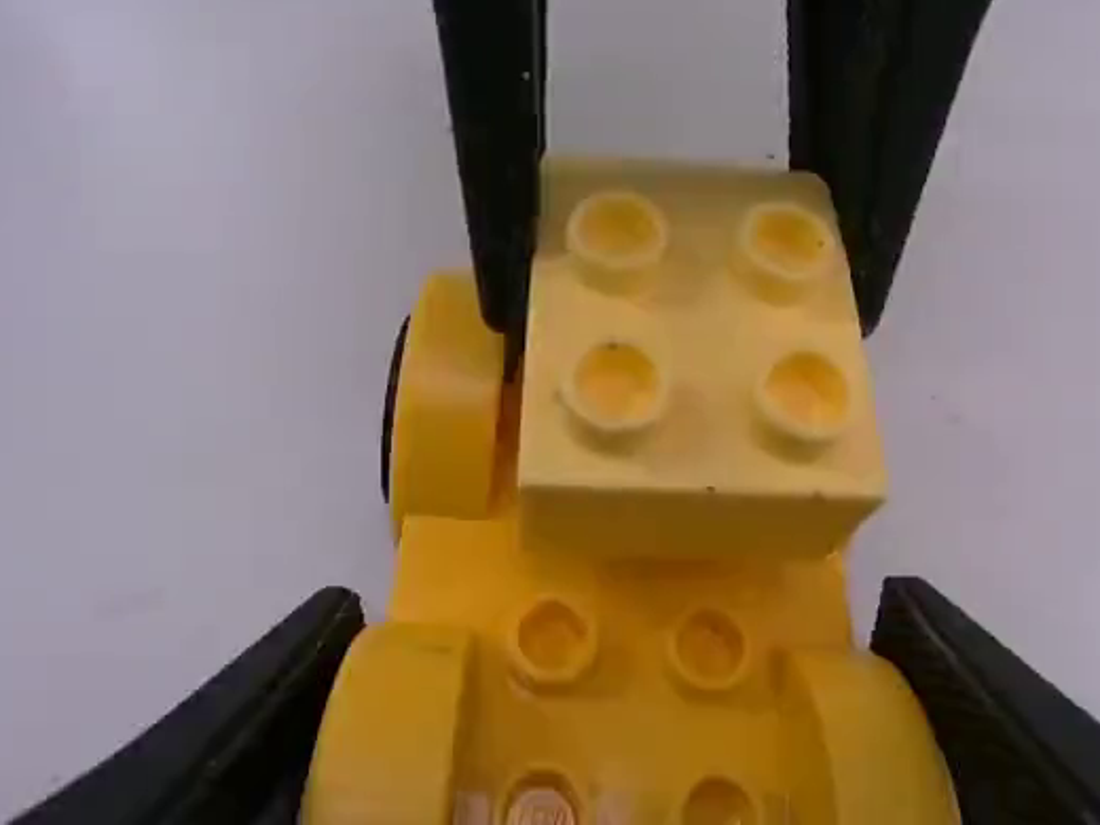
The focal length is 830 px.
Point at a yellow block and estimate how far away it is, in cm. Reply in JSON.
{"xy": [699, 424], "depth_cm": 7.4}
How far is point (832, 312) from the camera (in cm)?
8.2
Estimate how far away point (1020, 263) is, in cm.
16.8
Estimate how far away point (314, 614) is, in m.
0.083
